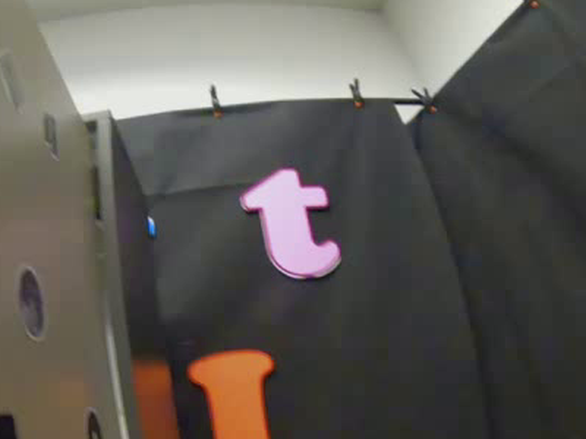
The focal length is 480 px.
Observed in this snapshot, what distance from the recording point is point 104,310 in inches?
15.19

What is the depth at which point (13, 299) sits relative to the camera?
0.203m

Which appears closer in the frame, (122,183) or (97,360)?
(97,360)

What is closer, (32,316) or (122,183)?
(32,316)

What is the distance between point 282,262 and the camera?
861mm

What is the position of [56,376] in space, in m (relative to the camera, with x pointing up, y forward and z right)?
(-0.101, 0.236, -0.140)

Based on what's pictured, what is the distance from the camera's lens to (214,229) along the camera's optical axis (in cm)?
87.2

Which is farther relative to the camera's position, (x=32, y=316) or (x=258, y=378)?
(x=258, y=378)

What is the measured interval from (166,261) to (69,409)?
59.1cm

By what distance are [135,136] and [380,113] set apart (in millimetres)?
555

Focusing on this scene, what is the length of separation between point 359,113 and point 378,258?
411 mm

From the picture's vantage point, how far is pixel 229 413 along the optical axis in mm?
716

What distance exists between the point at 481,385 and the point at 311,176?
578 millimetres

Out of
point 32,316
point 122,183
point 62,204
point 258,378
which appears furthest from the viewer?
point 258,378

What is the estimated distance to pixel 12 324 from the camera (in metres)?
0.195

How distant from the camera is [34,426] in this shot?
184 millimetres

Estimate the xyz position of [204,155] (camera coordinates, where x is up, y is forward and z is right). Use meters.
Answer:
(0.153, 0.947, -0.175)

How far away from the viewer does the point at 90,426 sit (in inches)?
10.62

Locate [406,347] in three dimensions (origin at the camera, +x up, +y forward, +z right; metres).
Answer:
(-0.257, 0.817, 0.215)

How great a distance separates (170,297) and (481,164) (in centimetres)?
71.9

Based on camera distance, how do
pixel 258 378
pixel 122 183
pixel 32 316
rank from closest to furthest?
pixel 32 316 → pixel 122 183 → pixel 258 378

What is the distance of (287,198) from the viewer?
36.58 inches

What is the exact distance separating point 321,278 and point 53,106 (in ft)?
2.028
